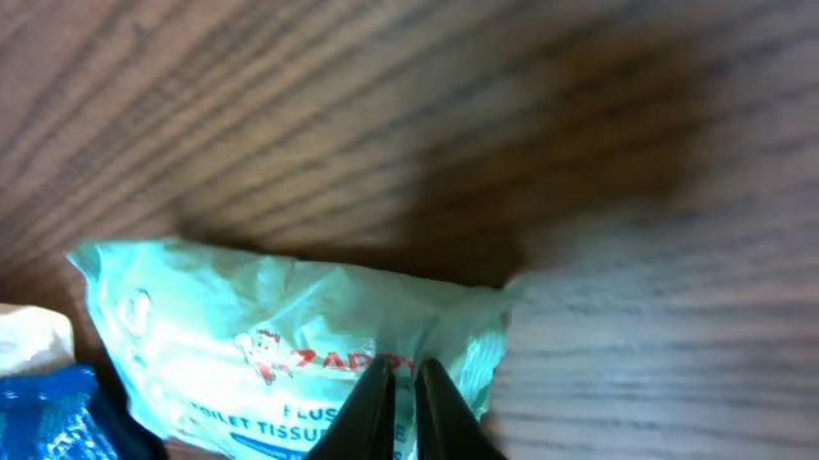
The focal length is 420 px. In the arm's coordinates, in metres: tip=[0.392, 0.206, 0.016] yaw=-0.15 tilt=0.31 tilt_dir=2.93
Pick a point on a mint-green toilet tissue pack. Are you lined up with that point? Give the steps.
Mint-green toilet tissue pack: at (283, 345)
Spot straight below the gripper: (404, 380)
Error right in the picture ≈ -0.029 m
Error up in the picture ≈ 0.005 m
Picture right, in the arm's axes = (cos(yaw), sin(yaw)) = (cos(-0.15), sin(-0.15)) = (0.989, -0.149)
Picture up, in the arm's axes = (-sin(yaw), cos(yaw)) = (0.149, 0.989)
Move = error right * picture right + error up * picture up = -0.029 * (0.989, -0.149) + 0.005 * (0.149, 0.989) = (-0.028, 0.009) m
Target = tip + move = (0.392, 0.206) + (-0.028, 0.009) = (0.364, 0.215) m
Length of the move = sqrt((-0.028)^2 + 0.009^2) = 0.029 m
Lined up (within 0.02 m)? 0.029 >= 0.02, so no
